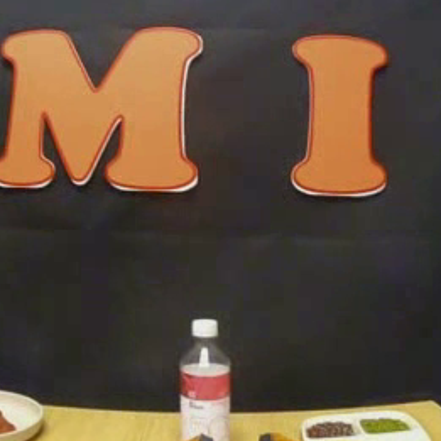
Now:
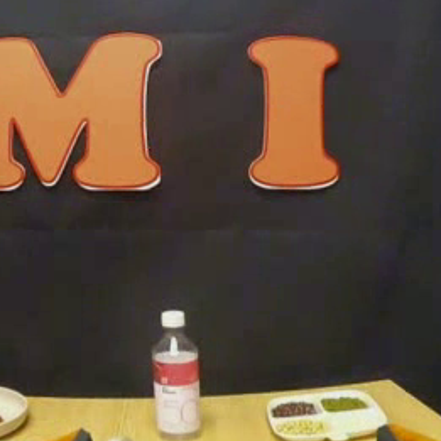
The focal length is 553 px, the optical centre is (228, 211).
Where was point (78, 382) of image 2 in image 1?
[101, 392]
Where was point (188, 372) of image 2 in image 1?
[218, 386]
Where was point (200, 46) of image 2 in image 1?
[242, 43]
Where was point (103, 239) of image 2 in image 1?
[135, 241]
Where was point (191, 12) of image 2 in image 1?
[233, 8]
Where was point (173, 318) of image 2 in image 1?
[205, 327]
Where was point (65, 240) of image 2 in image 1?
[94, 242]
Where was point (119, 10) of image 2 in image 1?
[158, 5]
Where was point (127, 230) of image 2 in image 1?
[161, 233]
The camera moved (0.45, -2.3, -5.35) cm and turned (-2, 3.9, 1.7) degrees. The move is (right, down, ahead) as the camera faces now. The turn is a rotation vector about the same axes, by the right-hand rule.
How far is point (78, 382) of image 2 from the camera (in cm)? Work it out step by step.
Match in image 1: (101, 392)
Lens distortion: too large to triangulate
Depth by eye ≈ 88.2 cm
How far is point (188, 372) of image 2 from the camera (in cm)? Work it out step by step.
Match in image 1: (218, 386)
Lens distortion: too large to triangulate
Depth by eye ≈ 65.0 cm
